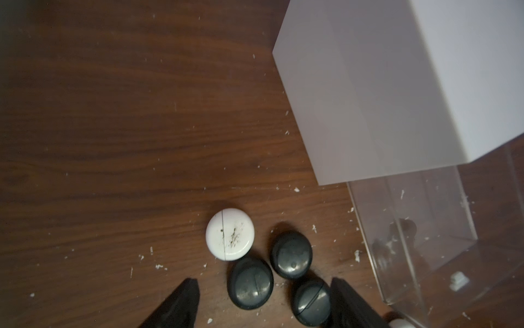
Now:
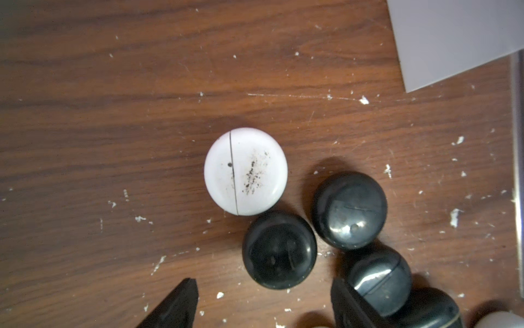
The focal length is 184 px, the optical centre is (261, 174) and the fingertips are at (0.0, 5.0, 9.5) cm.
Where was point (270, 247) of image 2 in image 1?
[245, 281]
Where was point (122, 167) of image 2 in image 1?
[151, 232]
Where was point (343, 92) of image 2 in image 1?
[284, 185]
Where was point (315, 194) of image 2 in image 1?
[271, 245]
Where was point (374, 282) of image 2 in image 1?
[309, 300]
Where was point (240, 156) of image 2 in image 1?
[227, 225]
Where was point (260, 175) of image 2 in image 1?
[239, 235]
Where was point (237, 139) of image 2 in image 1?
[226, 215]
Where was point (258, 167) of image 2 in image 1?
[237, 231]
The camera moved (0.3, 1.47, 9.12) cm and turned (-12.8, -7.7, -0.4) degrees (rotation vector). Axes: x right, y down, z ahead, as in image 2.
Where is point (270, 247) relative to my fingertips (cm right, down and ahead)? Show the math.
In image 1: (245, 281)
Lens distortion: small, but non-square pixels can throw off triangulation
Depth by eye ≈ 10.9 cm
Right of the camera ≈ 0.5 cm
Down from the camera ≈ 4.0 cm
From the fingertips = (right, down, depth) − fingertips = (0.5, 4.0, 10.9) − (0.0, 5.0, 9.5) = (0.5, -1.0, 1.4) cm
Between the fingers? no
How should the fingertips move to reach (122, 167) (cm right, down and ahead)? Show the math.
In image 1: (151, 232)
Lens distortion: small
With the camera's turn undone = (151, 232) rotated by (12.8, 7.7, 0.4) degrees = (186, 186)
Disparity in x = 186 − 122 = 64 px
Pixels from centre = 186 − 261 = -75 px
Depth = (focal length × move right − pixels from centre × move ahead) / disparity = (184 × 0.3 − (-75) × 9.12) / 64 = (55.2 − (-684)) / 64 = 739.2 / 64 = 11.6 cm
Right of the camera = (x − centre x) × depth / focal length = (122 − 261) × 11.6 / 184 = -8.8 cm
Down from the camera = (y − centre y) × depth / focal length = (167 − 174) × 11.6 / 184 = -0.4 cm
From the fingertips = (right, down, depth) − fingertips = (-8.8, -0.4, 11.6) − (0.0, 5.0, 9.5) = (-8.8, -5.4, 2.1) cm
Between the fingers? no
